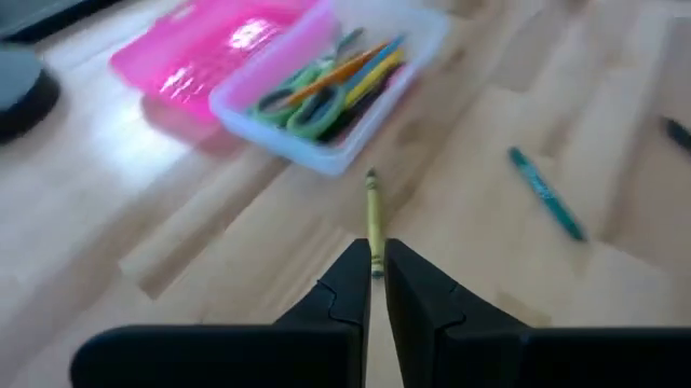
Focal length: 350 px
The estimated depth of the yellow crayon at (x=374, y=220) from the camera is 26.0 cm.
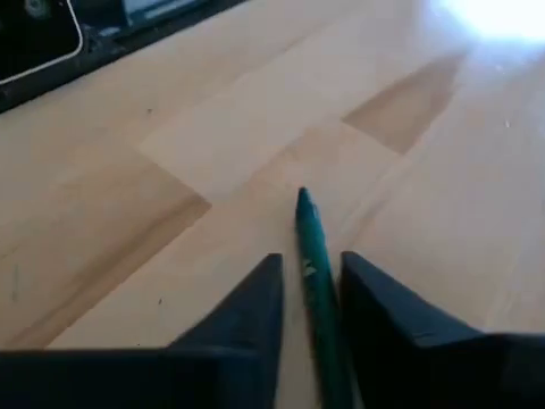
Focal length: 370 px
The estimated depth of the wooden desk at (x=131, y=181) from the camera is 12.2 cm.
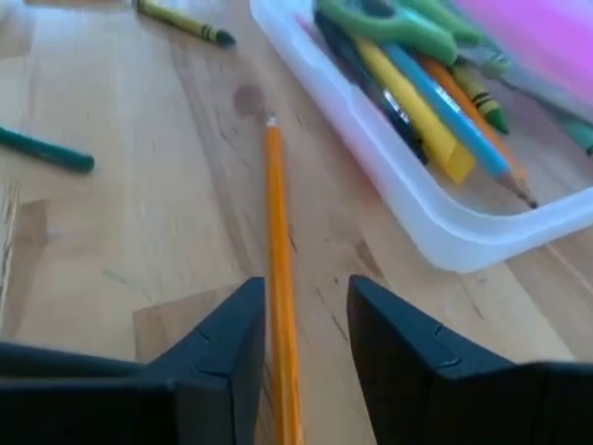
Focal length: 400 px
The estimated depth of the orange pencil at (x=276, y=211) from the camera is 15.7 cm.
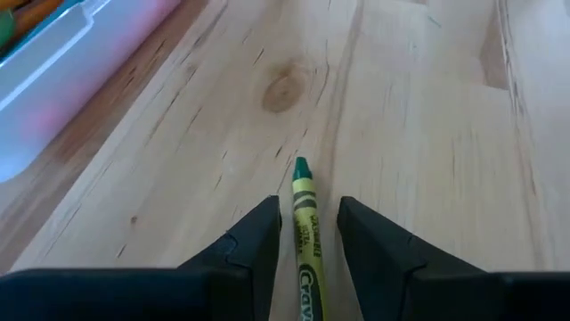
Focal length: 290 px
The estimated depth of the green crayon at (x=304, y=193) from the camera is 11.2 cm.
